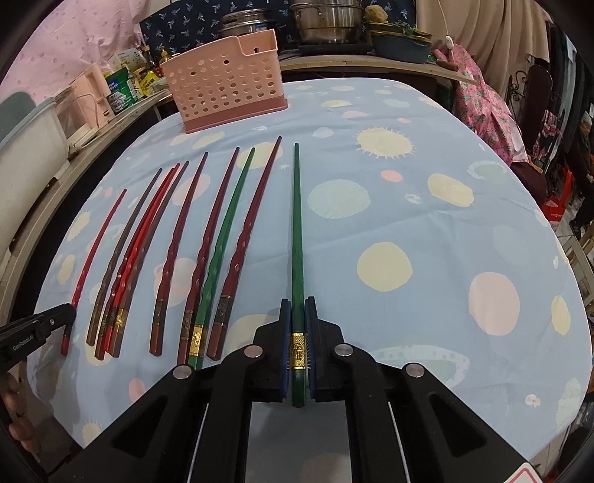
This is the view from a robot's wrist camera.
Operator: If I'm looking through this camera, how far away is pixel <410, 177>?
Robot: 7.2 inches.
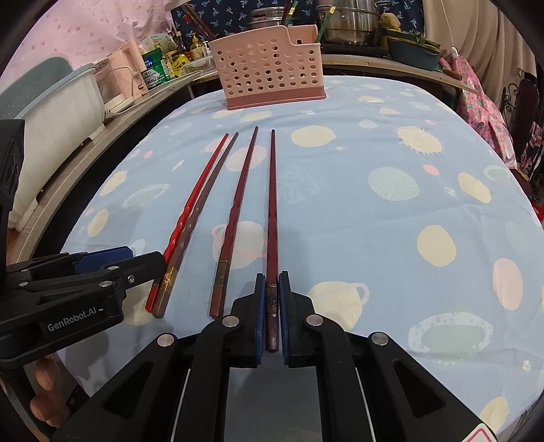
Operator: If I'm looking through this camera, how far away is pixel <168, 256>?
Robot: 6.0 inches.
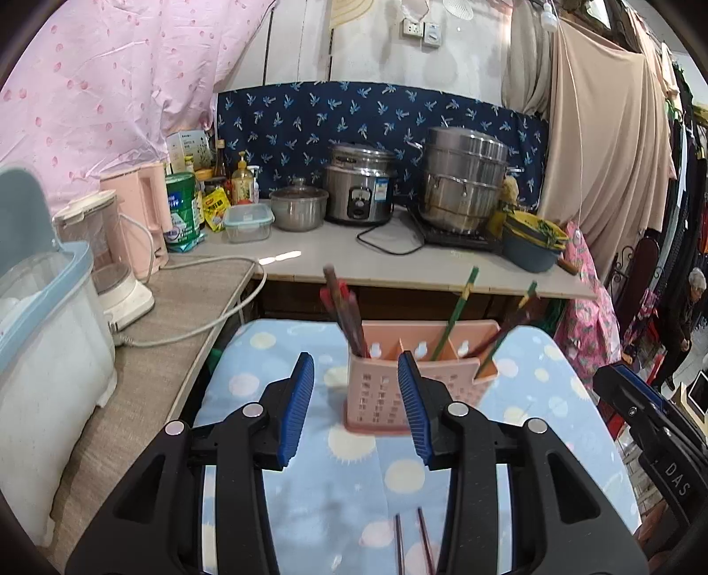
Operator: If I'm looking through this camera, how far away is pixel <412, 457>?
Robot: 11.5 inches.
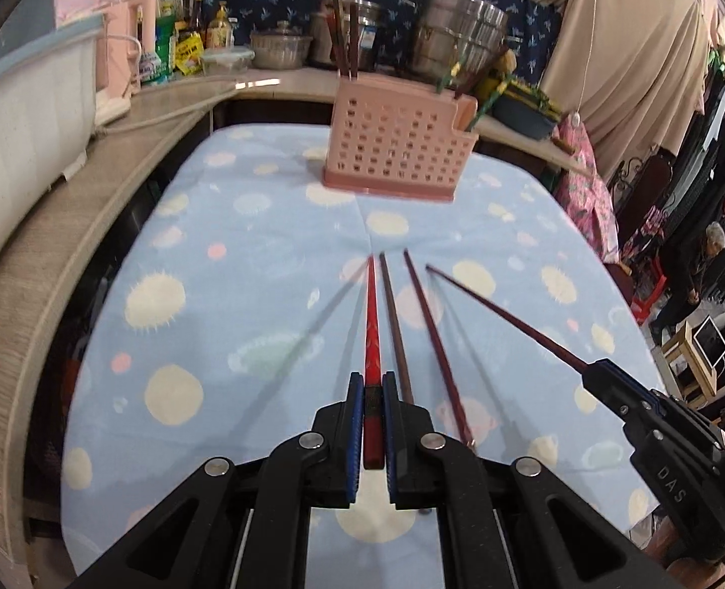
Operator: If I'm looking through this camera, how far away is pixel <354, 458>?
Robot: 2.8 inches.
